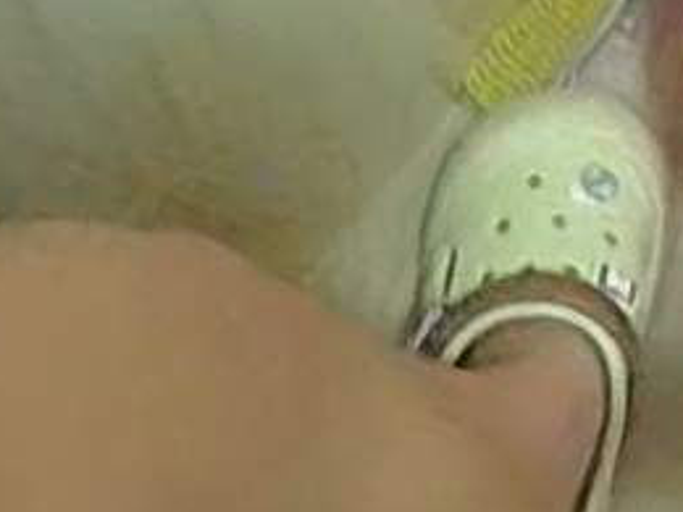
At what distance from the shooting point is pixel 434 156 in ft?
2.606

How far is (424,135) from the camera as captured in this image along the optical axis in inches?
30.84

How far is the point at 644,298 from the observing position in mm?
730

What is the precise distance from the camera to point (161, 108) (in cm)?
56.6

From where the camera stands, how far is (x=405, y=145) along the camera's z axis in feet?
2.549

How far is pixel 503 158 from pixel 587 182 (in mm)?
40

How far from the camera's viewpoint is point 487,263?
0.723 meters

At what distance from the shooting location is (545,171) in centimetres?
72.9

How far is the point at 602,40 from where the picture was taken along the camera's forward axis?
80.6cm

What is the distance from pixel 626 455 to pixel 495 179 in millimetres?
139

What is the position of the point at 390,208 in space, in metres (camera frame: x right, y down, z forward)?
(0.023, -0.022, 0.789)

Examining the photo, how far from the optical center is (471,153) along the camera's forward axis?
75.3cm

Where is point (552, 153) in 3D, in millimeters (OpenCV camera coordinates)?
(94, -45, 729)

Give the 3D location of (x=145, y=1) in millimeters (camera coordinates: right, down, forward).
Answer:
(-59, -78, 513)
